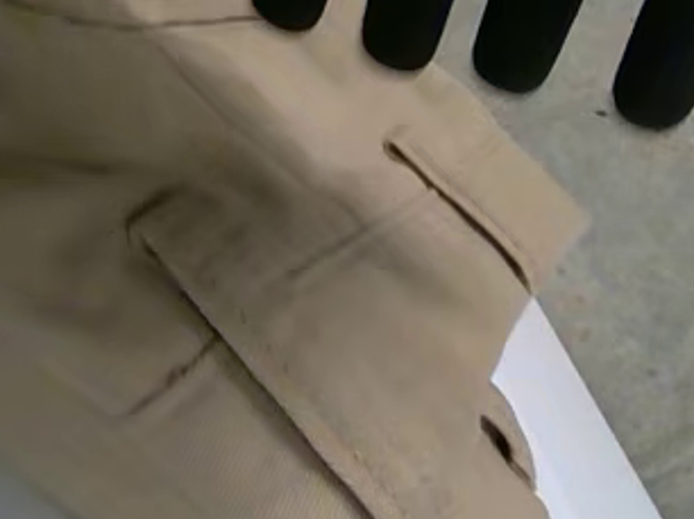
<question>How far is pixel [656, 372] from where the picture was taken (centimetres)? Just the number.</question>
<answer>53.6</answer>
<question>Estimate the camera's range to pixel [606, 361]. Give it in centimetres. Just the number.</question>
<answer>55.3</answer>
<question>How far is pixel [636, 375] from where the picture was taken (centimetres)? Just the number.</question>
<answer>54.2</answer>
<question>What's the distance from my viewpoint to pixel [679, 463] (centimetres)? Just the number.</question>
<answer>52.1</answer>
